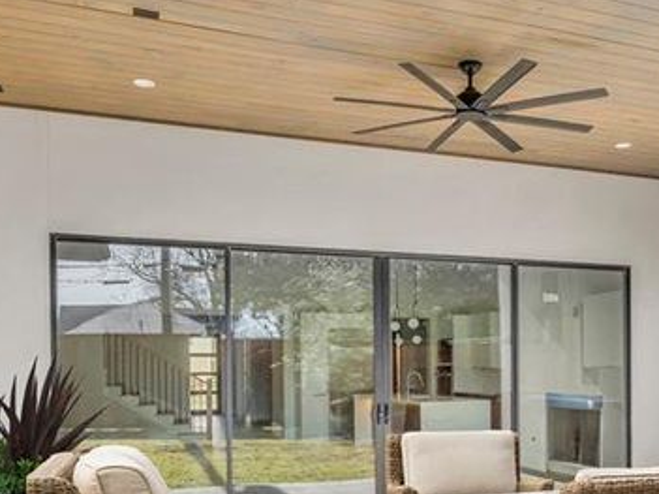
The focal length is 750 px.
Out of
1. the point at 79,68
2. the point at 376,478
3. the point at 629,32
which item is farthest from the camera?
the point at 376,478

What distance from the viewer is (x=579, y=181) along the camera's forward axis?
20.7 feet

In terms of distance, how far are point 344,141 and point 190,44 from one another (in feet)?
5.84

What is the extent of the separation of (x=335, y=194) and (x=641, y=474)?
3863 mm

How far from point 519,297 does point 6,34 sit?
3917mm

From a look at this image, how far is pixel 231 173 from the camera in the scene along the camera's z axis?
5.64m

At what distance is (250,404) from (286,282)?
0.93 meters

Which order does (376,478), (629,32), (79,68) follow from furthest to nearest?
(376,478) > (79,68) > (629,32)

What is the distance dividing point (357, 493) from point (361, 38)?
3.27 metres

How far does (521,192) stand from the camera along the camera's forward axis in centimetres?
617

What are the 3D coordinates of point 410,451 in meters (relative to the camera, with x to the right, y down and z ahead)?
(0.44, 1.11, 3.92)

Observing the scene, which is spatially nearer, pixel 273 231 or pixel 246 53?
pixel 246 53

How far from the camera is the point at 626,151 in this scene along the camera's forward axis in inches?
227

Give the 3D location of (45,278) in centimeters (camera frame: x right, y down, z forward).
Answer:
(-179, 25, 521)

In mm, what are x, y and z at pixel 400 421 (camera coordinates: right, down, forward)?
(564, 1368, 5690)

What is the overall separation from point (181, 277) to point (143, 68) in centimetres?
147

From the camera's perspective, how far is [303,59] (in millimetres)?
4343

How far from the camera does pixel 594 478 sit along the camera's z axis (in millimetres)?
2121

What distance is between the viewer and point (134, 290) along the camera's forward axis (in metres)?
5.41

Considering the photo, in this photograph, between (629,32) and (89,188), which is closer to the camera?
(629,32)

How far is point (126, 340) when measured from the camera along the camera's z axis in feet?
17.5

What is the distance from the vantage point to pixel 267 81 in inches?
185
